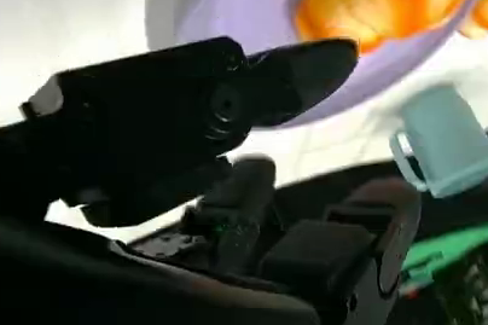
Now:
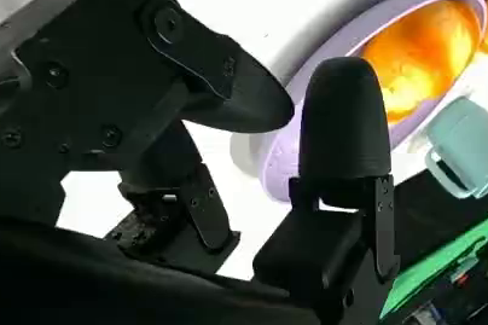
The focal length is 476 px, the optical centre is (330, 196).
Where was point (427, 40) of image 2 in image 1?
out of view
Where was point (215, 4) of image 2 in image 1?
out of view
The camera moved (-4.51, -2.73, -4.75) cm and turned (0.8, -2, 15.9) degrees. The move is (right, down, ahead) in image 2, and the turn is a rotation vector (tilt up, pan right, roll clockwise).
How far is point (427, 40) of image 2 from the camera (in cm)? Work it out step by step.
In image 1: out of view, so can't triangulate
Depth by eye ≈ 27.4 cm
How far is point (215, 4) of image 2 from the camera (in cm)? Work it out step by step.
In image 1: out of view, so can't triangulate
Depth by eye ≈ 20.0 cm
